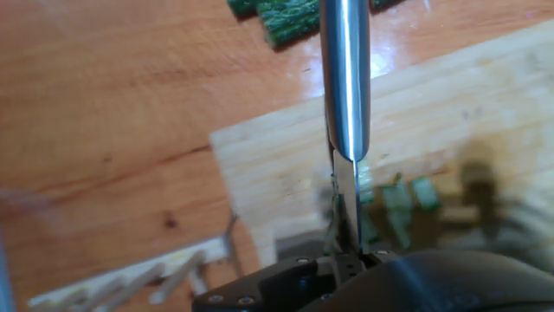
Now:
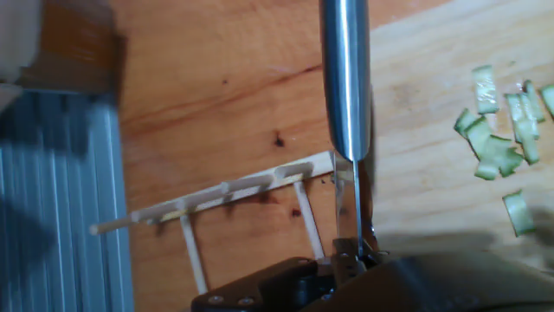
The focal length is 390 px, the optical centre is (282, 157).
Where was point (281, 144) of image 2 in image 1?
[174, 225]
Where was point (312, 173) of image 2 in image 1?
[206, 260]
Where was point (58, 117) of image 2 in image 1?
out of view
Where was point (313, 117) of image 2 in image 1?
[206, 198]
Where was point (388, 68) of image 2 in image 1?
[272, 155]
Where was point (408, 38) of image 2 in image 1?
[289, 127]
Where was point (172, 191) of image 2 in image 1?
[59, 276]
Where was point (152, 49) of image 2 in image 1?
[23, 123]
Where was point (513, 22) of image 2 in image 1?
[385, 116]
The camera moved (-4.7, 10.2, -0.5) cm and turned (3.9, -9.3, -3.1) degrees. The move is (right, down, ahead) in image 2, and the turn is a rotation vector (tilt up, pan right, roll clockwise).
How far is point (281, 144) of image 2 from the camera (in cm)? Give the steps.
Same point in image 1: (174, 225)
Lens distortion: small
Corrected for the turn = (174, 225) rotated by (-3.9, 9.3, 3.1) degrees = (235, 246)
Shift in y = 246 - 144 = 102 px
Pixels from centre = 246 - 157 = 89 px
Depth = (focal length × move down - pixels from centre × move ahead) / shift = (390 × 10.2 - 89 × (-0.5)) / 102 = (3978 - (-44.5)) / 102 = 4022.5 / 102 = 39.4 cm
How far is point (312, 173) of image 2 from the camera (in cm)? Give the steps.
Same point in image 1: (206, 260)
Lens distortion: small
Corrected for the turn = (206, 260) rotated by (-3.9, 9.3, 3.1) degrees = (263, 284)
Shift in y = 284 - 173 = 111 px
Pixels from centre = 284 - 157 = 127 px
Depth = (focal length × move down - pixels from centre × move ahead) / shift = (390 × 10.2 - 127 × (-0.5)) / 111 = (3978 - (-63.5)) / 111 = 4041.5 / 111 = 36.4 cm
